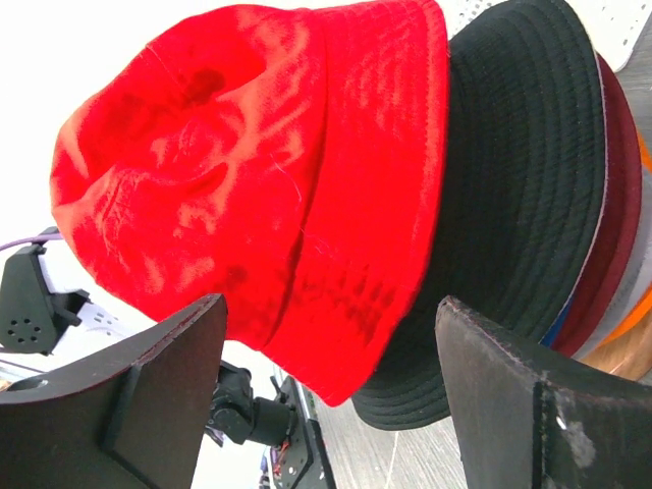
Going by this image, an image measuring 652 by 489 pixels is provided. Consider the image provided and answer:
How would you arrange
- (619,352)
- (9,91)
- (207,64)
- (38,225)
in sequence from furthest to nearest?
1. (38,225)
2. (9,91)
3. (619,352)
4. (207,64)

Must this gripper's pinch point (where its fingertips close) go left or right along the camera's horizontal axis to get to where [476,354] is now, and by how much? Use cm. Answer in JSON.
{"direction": "right", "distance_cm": 3.5}

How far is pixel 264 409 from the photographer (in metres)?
0.64

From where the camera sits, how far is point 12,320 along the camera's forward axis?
49.4 cm

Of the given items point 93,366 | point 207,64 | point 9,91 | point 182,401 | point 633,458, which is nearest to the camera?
point 633,458

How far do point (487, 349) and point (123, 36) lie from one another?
81.2cm

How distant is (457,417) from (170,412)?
0.07m

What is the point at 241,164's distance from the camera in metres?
0.20

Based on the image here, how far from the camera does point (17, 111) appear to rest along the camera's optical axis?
0.72 m

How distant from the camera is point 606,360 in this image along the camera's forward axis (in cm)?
25.6

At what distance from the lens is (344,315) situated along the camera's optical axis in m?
0.20

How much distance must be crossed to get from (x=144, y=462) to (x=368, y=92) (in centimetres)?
15.6

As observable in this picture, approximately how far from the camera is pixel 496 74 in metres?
0.20

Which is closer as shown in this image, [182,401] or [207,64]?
[182,401]

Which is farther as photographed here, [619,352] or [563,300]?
[619,352]

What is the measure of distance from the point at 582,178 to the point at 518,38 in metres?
0.08

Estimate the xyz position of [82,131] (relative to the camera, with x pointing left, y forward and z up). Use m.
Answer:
(0.124, 0.226, 0.057)

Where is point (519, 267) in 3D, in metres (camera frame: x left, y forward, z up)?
(-0.084, 0.189, -0.010)

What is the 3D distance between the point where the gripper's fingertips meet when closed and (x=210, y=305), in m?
0.04

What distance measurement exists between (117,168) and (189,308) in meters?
0.13

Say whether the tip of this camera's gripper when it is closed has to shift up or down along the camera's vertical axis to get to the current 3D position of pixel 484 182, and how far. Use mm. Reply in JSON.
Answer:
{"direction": "up", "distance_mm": 47}

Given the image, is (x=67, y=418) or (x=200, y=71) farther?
(x=200, y=71)

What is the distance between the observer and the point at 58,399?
0.202ft

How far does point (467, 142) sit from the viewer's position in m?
0.20

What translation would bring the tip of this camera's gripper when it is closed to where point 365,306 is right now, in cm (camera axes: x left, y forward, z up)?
(-1.7, 4.5, -0.7)

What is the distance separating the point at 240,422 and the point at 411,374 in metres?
0.44

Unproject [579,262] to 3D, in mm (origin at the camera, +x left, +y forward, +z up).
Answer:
(-105, 179, -7)
